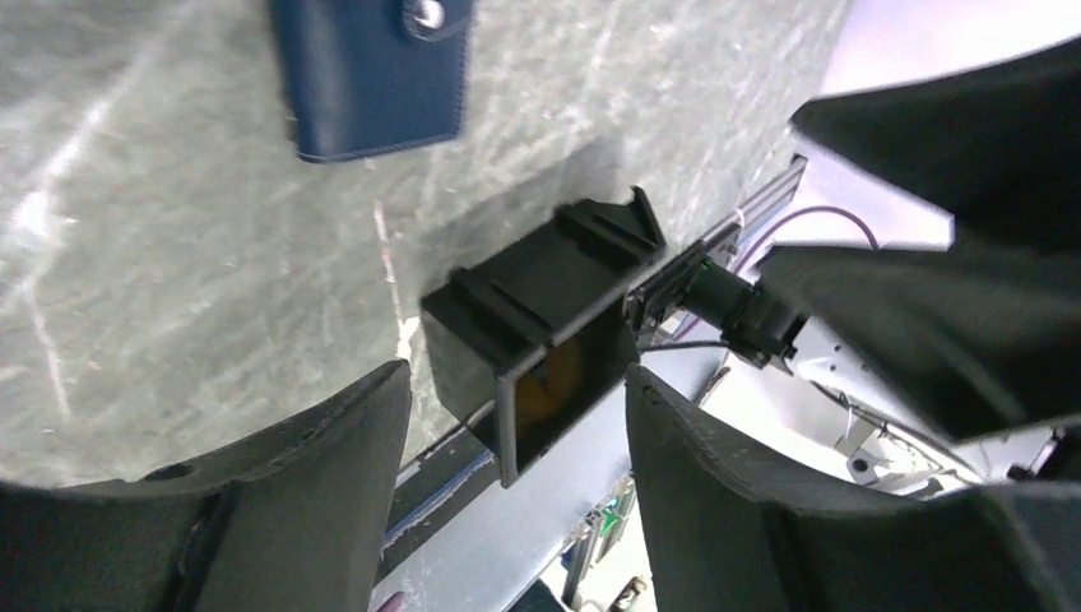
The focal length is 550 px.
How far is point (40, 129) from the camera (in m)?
0.155
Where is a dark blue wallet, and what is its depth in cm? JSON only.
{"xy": [372, 51], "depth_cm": 19.7}
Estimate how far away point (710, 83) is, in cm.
43.9
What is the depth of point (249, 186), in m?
0.208
